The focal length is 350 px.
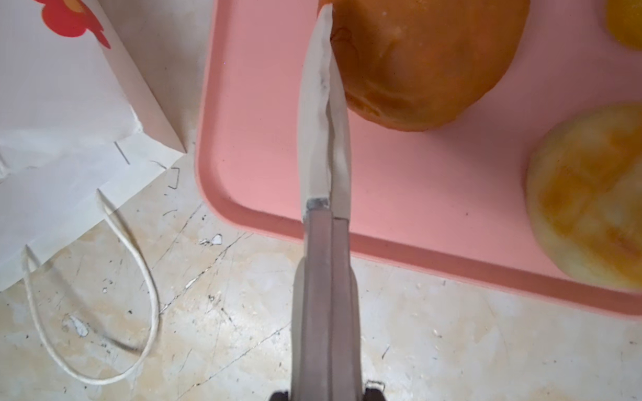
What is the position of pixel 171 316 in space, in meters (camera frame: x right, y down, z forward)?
(-0.098, 0.071, 0.227)

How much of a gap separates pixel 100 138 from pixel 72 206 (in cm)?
10.0

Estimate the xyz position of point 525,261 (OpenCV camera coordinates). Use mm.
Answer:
(109, 31, 188)

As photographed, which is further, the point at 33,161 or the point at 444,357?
the point at 444,357

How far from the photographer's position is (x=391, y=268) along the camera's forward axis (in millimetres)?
202

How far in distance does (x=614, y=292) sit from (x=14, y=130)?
287 mm

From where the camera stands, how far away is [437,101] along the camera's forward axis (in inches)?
5.79

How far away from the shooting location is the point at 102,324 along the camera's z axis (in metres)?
0.235

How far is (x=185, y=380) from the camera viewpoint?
22.7 centimetres

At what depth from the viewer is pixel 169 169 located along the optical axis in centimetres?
22.2

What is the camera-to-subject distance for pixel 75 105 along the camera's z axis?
0.159 meters

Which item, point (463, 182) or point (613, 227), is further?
point (463, 182)

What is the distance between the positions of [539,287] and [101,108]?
0.232 meters

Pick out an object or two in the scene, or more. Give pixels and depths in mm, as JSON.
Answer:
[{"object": "pale round bun", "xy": [637, 196], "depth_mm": 139}, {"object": "brown bun", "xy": [425, 17], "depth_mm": 136}, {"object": "pink tray", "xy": [262, 126], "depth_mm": 207}]

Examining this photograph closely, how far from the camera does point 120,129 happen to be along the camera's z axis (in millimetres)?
168

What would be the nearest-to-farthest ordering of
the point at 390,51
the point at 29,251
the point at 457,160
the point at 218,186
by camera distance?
the point at 390,51 < the point at 457,160 < the point at 218,186 < the point at 29,251

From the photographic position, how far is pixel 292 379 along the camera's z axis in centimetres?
7.7

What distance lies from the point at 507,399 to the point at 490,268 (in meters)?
0.072
